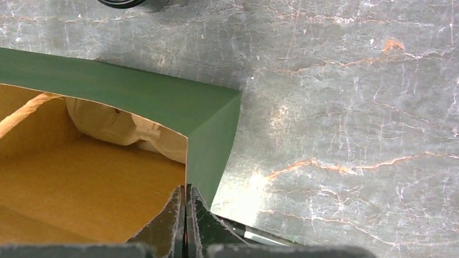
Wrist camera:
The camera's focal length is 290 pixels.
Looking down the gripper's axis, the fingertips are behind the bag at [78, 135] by nineteen centimetres.
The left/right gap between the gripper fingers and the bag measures fifteen centimetres to the left.
